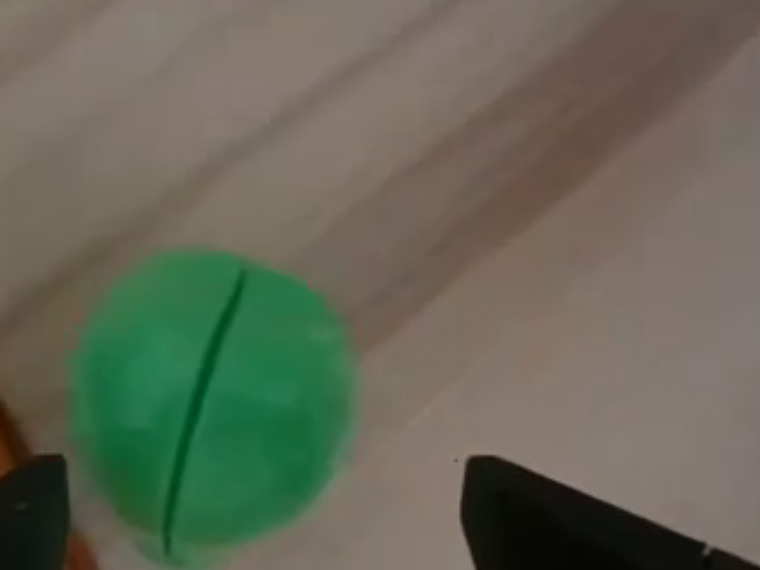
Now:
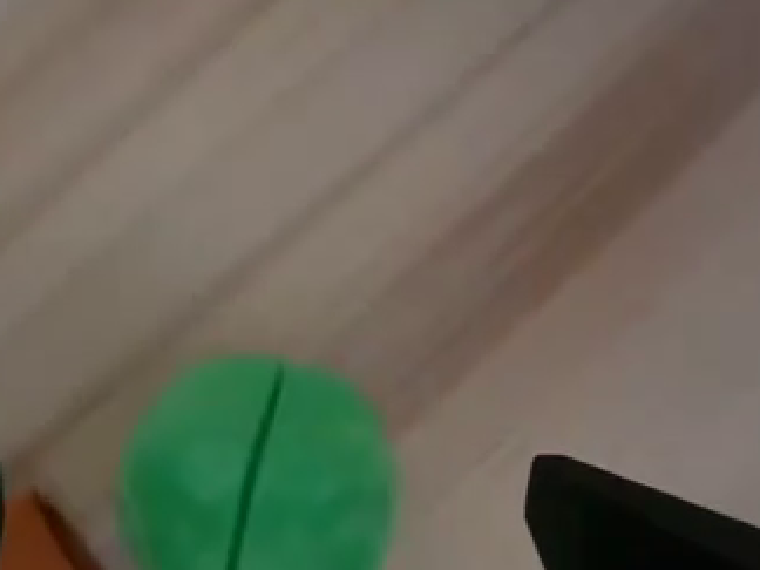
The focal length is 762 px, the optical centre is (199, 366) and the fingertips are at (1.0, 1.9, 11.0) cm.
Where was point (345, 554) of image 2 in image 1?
[297, 463]
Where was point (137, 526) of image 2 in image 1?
[85, 423]
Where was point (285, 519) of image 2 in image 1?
[237, 423]
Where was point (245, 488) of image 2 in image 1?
[201, 386]
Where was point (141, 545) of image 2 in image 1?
[88, 443]
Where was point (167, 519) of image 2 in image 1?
[120, 411]
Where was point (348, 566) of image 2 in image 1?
[299, 475]
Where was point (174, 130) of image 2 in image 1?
[149, 15]
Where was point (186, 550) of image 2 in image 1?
[133, 450]
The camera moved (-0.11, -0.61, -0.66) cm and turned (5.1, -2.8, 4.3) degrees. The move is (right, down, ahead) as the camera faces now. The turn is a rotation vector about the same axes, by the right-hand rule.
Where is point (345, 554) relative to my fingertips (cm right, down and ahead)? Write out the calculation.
Same point in image 1: (297, 463)
Lens distortion: small
Corrected for the turn = (297, 463) rotated by (-5.1, 2.8, -4.3) degrees = (347, 525)
Disparity in y = 525 - 554 = -29 px
Pixels from centre = 525 - 366 = 159 px
Depth = (focal length × move down - pixels from centre × move ahead) / disparity = (762 × (-0.61) - 159 × (-0.66)) / (-29) = (-464.82 - (-104.94)) / (-29) = -359.88 / (-29) = 12.4 cm
Right of the camera = (x - centre x) × depth / focal length = (345 - 199) × 12.4 / 762 = 2.4 cm
Down from the camera = (y - centre y) × depth / focal length = (554 - 366) × 12.4 / 762 = 3.1 cm
From the fingertips = (right, down, depth) - fingertips = (2.4, 3.1, 12.4) - (1.0, 1.9, 11.0) = (1.4, 1.2, 1.4) cm
Between the fingers? maybe
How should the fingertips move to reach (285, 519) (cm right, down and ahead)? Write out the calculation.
Same point in image 1: (237, 423)
Lens distortion: small
Corrected for the turn = (237, 423) rotated by (-5.1, 2.8, -4.3) degrees = (282, 488)
Disparity in y = 488 - 519 = -31 px
Pixels from centre = 488 - 366 = 122 px
Depth = (focal length × move down - pixels from centre × move ahead) / disparity = (762 × (-0.61) - 122 × (-0.66)) / (-31) = (-464.82 - (-80.52)) / (-31) = -384.3 / (-31) = 12.4 cm
Right of the camera = (x - centre x) × depth / focal length = (285 - 199) × 12.4 / 762 = 1.4 cm
Down from the camera = (y - centre y) × depth / focal length = (519 - 366) × 12.4 / 762 = 2.5 cm
From the fingertips = (right, down, depth) - fingertips = (1.4, 2.5, 12.4) - (1.0, 1.9, 11.0) = (0.4, 0.6, 1.4) cm
Between the fingers? maybe
